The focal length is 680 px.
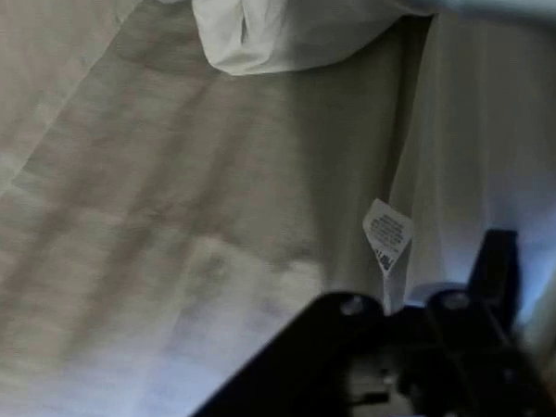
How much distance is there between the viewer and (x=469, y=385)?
94mm

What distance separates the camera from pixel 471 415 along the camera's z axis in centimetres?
8.9

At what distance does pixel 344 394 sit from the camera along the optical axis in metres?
0.104

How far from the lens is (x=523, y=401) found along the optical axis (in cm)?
8.8

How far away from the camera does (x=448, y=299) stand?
121 mm

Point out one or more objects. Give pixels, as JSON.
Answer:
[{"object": "cloth liner", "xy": [111, 170]}]
